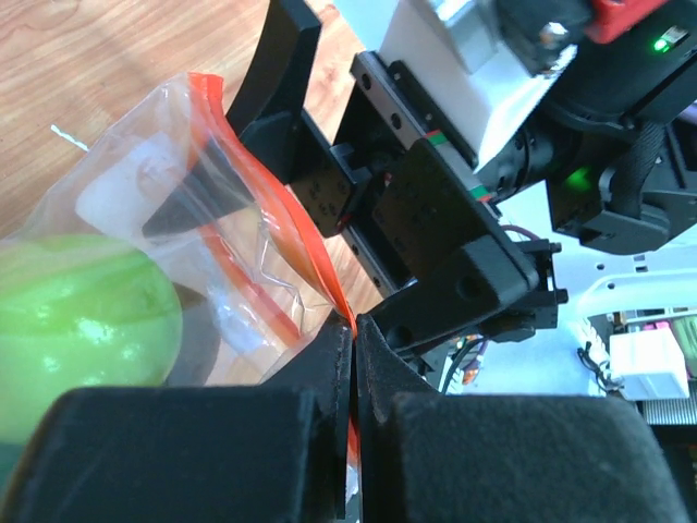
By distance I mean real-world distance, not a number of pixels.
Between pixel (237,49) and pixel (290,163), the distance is 0.240 m.
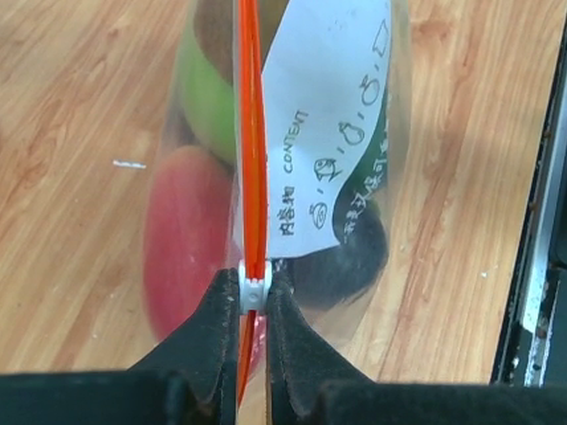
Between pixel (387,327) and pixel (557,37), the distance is 0.312 m.
